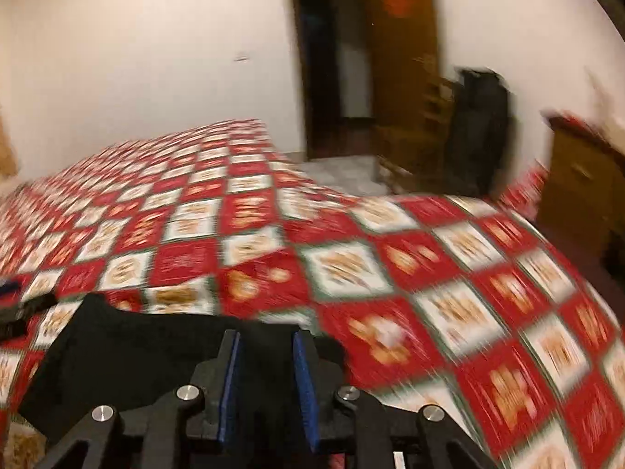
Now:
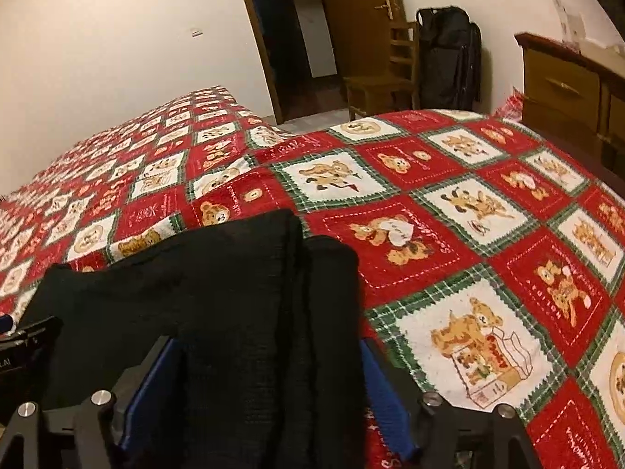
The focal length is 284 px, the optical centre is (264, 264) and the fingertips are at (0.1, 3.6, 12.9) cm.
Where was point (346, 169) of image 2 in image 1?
[359, 262]
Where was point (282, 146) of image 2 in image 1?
[309, 224]
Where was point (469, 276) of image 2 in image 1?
[432, 380]
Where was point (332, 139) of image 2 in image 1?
[352, 226]
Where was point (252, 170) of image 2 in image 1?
[280, 249]
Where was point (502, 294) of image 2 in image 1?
[455, 398]
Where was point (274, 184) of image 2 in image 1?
[297, 267]
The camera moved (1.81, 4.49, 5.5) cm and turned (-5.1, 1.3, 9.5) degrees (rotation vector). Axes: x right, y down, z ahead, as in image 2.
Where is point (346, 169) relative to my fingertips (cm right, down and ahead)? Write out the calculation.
In image 1: (359, 262)
Lens distortion: too large to triangulate
Depth ~ 25.4 cm
Right of the camera ~ 7.9 cm
Down from the camera ~ -9.2 cm
From the fingertips = (right, down, depth) - fingertips = (7.9, -9.2, 25.4) - (0.1, 3.6, 12.9) = (7.8, -12.8, 12.5) cm
Is that point where the fingertips would close? no
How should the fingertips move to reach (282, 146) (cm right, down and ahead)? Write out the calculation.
In image 1: (309, 224)
Lens distortion: too large to triangulate
Depth ~ 32.7 cm
Right of the camera ~ 2.2 cm
Down from the camera ~ -14.5 cm
From the fingertips = (right, down, depth) - fingertips = (2.2, -14.5, 32.7) - (0.1, 3.6, 12.9) = (2.1, -18.1, 19.8) cm
Is that point where the fingertips would close? no
